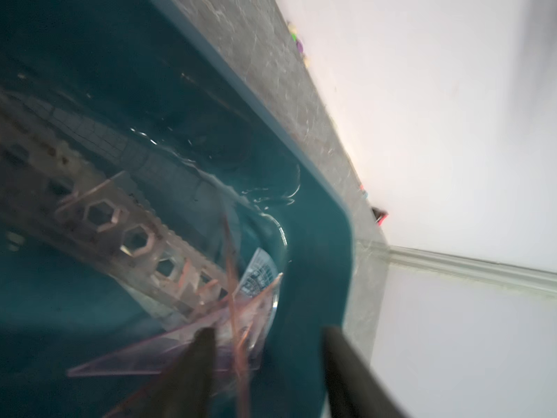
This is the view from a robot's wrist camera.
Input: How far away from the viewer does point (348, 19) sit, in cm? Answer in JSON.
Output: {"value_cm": 21.7}
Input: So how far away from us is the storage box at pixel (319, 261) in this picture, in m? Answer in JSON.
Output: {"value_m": 0.201}
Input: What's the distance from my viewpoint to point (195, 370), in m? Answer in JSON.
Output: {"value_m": 0.068}
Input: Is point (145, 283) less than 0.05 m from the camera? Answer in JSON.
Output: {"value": false}
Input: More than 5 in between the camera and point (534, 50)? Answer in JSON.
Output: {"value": true}
